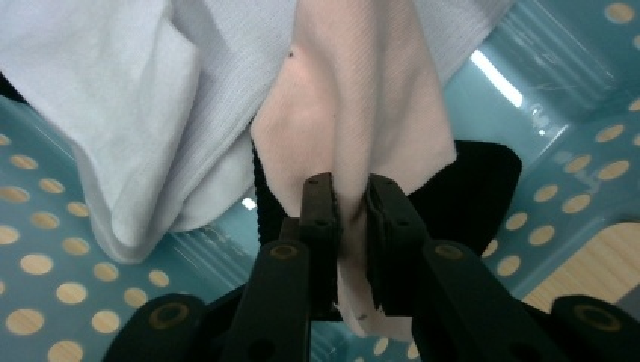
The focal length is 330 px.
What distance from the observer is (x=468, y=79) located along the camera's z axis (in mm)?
138

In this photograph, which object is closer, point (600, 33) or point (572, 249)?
point (572, 249)

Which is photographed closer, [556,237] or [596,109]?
[556,237]

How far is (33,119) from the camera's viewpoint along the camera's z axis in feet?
0.505

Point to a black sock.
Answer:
[483,181]

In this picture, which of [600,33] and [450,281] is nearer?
[450,281]

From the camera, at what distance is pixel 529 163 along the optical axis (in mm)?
142

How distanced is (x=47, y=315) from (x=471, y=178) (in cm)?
15.3

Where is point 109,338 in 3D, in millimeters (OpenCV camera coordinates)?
(-69, 52, 108)

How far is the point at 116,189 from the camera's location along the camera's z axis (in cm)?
12.6

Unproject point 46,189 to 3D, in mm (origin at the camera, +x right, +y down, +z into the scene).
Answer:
(-113, 4, 134)

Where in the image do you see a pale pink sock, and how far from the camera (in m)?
[363, 113], 0.085 m

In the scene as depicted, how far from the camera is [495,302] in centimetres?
5.6

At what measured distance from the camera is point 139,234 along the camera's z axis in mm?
125

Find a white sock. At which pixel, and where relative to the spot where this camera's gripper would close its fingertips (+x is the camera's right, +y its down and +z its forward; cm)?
[113,113], offset (-8.9, -3.3, 1.6)

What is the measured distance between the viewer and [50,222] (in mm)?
125

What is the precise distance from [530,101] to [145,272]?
0.178 meters

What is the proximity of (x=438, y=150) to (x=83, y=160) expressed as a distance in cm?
14.3

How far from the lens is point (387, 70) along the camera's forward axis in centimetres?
8.9
